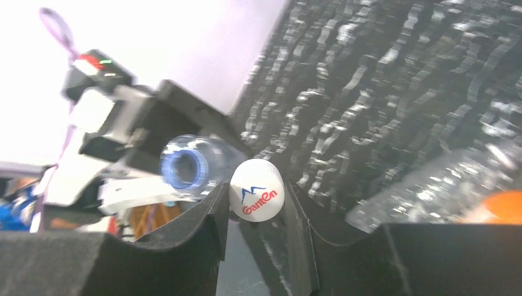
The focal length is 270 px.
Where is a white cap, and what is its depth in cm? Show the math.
Position in the image: (256, 189)
Opposite edges: (256, 158), (256, 221)
Apparent size = 221 − 158 = 63 px
Real size ≈ 3.3 cm
Distance from the camera = focal length × real size ÷ apparent size = 270 × 3.3 ÷ 63 = 14.1 cm
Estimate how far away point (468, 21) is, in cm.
35.3
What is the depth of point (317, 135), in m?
0.529
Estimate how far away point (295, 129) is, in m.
0.582
